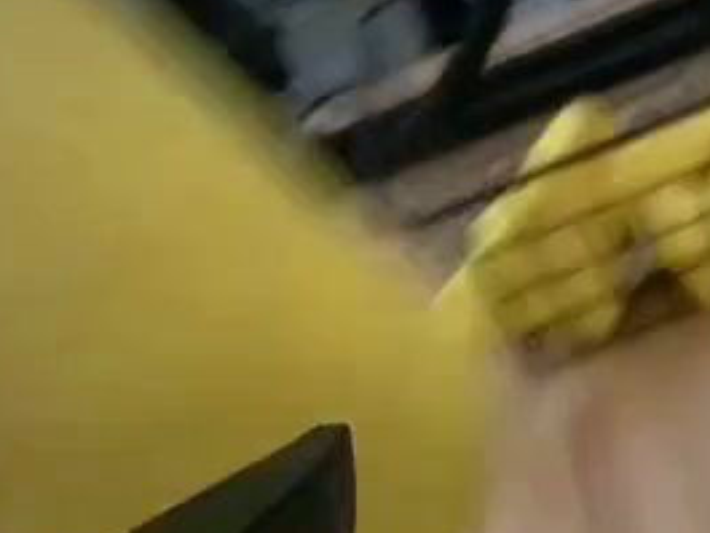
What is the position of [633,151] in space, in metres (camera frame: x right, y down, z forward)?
(0.120, -0.050, 0.364)

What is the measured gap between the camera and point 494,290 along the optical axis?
1.275ft

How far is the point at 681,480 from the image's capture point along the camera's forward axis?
0.345 meters

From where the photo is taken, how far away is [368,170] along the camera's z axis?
677 mm

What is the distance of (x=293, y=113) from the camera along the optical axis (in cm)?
74.1

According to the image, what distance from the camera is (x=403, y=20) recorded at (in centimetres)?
107.2

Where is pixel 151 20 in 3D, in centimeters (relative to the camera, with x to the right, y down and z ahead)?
(-12.5, -15.6, 60.4)

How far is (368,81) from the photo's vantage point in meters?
0.798

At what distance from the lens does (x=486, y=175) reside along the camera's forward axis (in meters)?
0.608

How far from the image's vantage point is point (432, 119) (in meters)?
0.664

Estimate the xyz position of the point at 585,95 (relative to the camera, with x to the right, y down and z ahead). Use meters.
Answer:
(0.169, -0.126, 0.628)

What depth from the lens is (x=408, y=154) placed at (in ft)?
2.193
